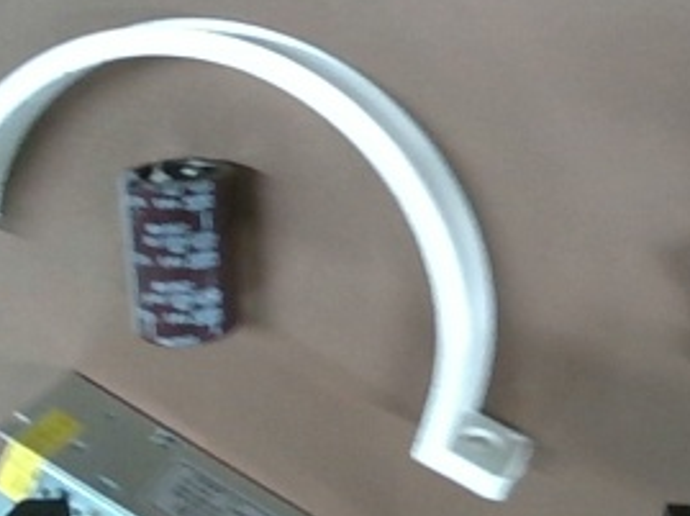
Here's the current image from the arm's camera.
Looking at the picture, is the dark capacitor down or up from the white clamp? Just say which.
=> down
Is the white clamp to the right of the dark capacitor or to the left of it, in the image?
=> right
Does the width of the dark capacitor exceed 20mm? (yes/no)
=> yes
